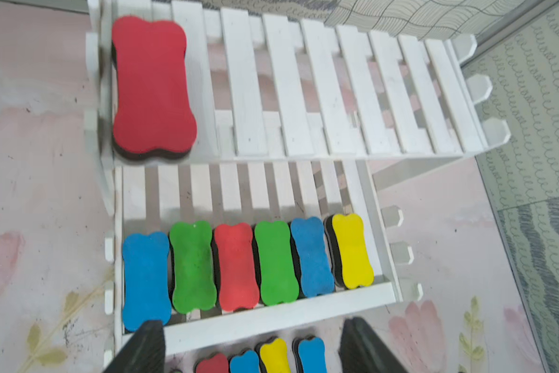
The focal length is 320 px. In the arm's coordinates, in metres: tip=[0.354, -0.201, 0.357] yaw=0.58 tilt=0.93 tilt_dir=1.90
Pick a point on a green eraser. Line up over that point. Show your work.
Green eraser: pixel (191, 236)
Where the gripper would land: (177, 319)
Gap right in the image ~ 0.003 m
Gap up in the image ~ 0.064 m
Image right, in the arm's axes = (cos(yaw), sin(yaw)) = (cos(0.58), sin(0.58)) = (0.836, 0.548)
Image up, in the arm's axes = (-sin(yaw), cos(yaw)) = (-0.548, 0.836)
Move = gap right * image right + gap up * image up = 0.003 * (0.836, 0.548) + 0.064 * (-0.548, 0.836) = (-0.033, 0.055) m
New position = tip + move = (0.354, -0.201) + (-0.033, 0.055) = (0.321, -0.146) m
Distance to move = sqrt((-0.033)**2 + 0.055**2) = 0.064 m
Already lined up (within 0.02 m)? 0.064 >= 0.02, so no
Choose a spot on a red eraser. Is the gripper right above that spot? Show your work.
Red eraser: pixel (153, 120)
Where the gripper would land: (177, 319)
Gap right in the image ~ -0.038 m
Gap up in the image ~ 0.085 m
Image right, in the arm's axes = (cos(yaw), sin(yaw)) = (cos(0.58), sin(0.58)) = (0.836, 0.548)
Image up, in the arm's axes = (-sin(yaw), cos(yaw)) = (-0.548, 0.836)
Move = gap right * image right + gap up * image up = -0.038 * (0.836, 0.548) + 0.085 * (-0.548, 0.836) = (-0.078, 0.050) m
New position = tip + move = (0.354, -0.201) + (-0.078, 0.050) = (0.276, -0.151) m
Distance to move = sqrt((-0.078)**2 + 0.050**2) = 0.093 m
Lined up (within 0.02 m)? 0.093 >= 0.02, so no
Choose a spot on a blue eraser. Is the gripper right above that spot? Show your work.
Blue eraser: pixel (144, 251)
Where the gripper would land: (177, 319)
Gap right in the image ~ -0.035 m
Gap up in the image ~ 0.049 m
Image right, in the arm's axes = (cos(yaw), sin(yaw)) = (cos(0.58), sin(0.58)) = (0.836, 0.548)
Image up, in the arm's axes = (-sin(yaw), cos(yaw)) = (-0.548, 0.836)
Move = gap right * image right + gap up * image up = -0.035 * (0.836, 0.548) + 0.049 * (-0.548, 0.836) = (-0.056, 0.022) m
New position = tip + move = (0.354, -0.201) + (-0.056, 0.022) = (0.298, -0.179) m
Distance to move = sqrt((-0.056)**2 + 0.022**2) = 0.060 m
Lined up (within 0.02 m)? 0.060 >= 0.02, so no
